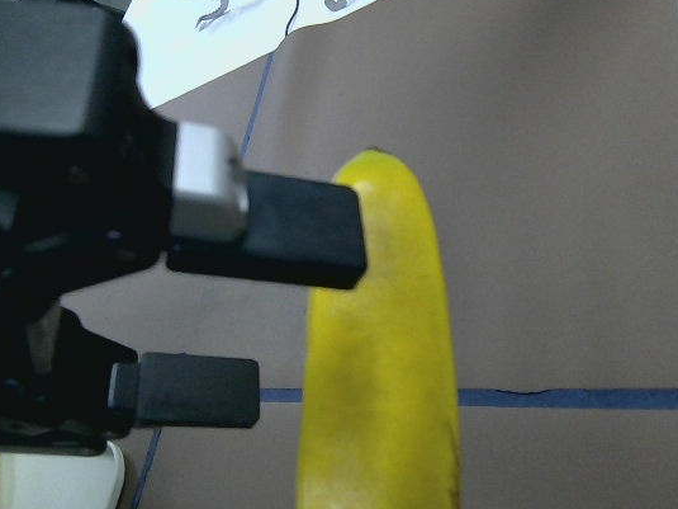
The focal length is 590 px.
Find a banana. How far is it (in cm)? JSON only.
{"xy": [379, 437], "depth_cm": 11.8}
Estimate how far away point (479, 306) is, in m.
0.35
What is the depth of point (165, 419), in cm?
19.0
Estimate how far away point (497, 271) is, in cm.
35.5
